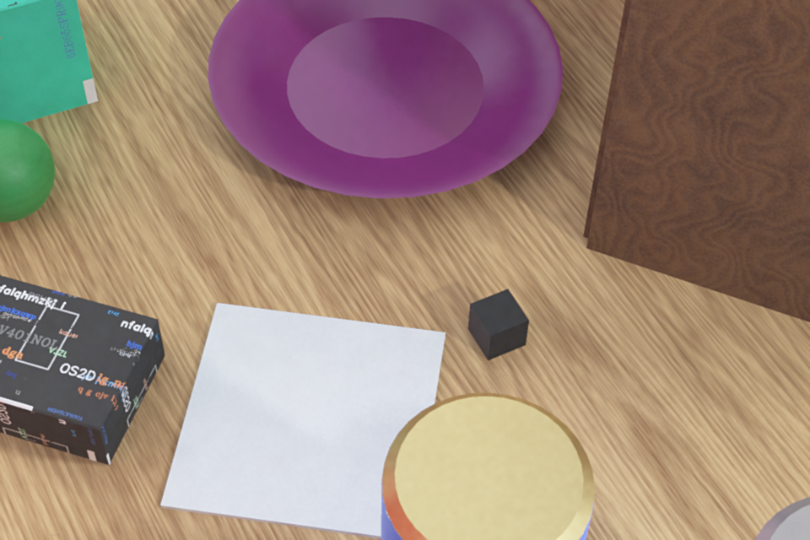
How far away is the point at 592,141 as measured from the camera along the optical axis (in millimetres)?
707

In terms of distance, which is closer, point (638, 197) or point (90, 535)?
point (90, 535)

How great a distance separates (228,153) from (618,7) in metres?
0.220

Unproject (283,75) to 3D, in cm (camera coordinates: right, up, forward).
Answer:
(-5.9, 9.5, 72.4)

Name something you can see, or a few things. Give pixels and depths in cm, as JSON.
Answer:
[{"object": "block", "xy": [498, 324], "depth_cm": 61.8}, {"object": "tile", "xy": [299, 418], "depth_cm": 60.7}]

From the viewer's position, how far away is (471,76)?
2.385ft

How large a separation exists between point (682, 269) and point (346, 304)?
0.148 m

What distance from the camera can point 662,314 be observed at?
645 millimetres

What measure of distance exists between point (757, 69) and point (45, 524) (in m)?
0.323

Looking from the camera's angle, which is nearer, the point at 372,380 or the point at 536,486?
the point at 536,486

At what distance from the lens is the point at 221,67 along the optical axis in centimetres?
70.9

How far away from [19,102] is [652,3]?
31.2 centimetres

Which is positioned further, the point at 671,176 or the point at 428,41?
the point at 428,41

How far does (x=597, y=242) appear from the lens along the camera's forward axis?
66.1 centimetres

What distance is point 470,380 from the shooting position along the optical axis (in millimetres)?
623

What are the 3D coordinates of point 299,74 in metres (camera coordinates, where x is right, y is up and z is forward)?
(-0.052, 0.096, 0.726)

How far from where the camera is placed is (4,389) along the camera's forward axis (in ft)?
1.913

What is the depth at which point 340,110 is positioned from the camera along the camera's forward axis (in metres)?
0.711
